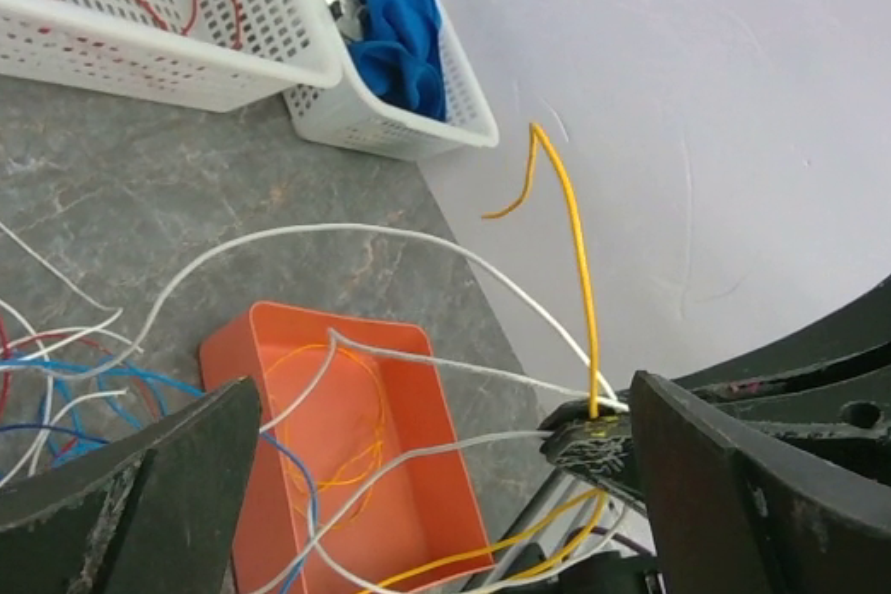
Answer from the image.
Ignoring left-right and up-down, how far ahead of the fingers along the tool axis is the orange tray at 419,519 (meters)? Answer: 0.132 meters
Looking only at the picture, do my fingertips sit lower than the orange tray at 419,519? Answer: no
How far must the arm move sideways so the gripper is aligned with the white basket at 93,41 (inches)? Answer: left 8.0 inches
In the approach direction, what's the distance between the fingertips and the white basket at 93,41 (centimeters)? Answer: 28.1 centimeters
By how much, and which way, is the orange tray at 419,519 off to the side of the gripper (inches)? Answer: left 0.9 inches
